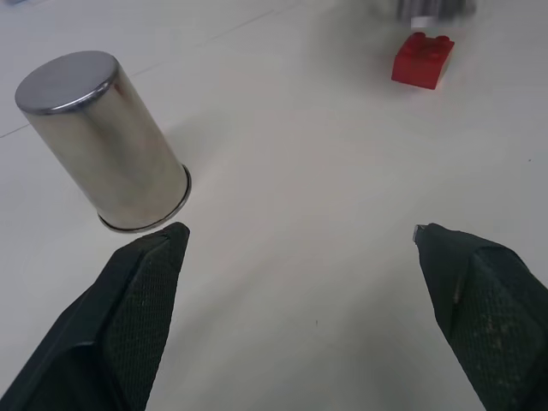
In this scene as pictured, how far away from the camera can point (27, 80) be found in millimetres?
156

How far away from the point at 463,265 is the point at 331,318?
0.234 feet

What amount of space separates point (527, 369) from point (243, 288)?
11.3 centimetres

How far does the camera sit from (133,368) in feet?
0.213

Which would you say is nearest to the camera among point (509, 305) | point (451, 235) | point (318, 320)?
point (509, 305)

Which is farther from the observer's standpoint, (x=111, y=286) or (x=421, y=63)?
(x=421, y=63)

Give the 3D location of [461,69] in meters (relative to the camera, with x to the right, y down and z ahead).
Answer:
(0.135, -0.099, 0.240)

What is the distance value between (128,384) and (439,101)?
238 millimetres

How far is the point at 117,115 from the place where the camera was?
0.155m

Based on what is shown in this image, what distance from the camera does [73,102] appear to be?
5.60 inches

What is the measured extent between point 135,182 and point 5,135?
17.5 centimetres

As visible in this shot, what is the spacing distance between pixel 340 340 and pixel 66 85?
0.523ft

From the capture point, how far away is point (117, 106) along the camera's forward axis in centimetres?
15.4

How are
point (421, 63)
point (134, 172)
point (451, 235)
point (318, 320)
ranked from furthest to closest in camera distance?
point (421, 63) → point (134, 172) → point (318, 320) → point (451, 235)

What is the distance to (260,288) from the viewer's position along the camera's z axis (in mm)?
153

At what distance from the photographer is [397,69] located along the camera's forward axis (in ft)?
0.778

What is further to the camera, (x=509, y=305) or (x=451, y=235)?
(x=451, y=235)

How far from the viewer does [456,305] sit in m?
0.077

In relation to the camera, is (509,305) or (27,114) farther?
(27,114)

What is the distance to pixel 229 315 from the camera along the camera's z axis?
14.2 centimetres

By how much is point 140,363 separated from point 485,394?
0.071 metres

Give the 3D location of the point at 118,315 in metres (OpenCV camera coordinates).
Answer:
(-0.028, 0.020, 0.060)

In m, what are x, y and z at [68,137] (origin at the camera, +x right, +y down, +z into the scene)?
(-0.093, -0.032, 0.151)
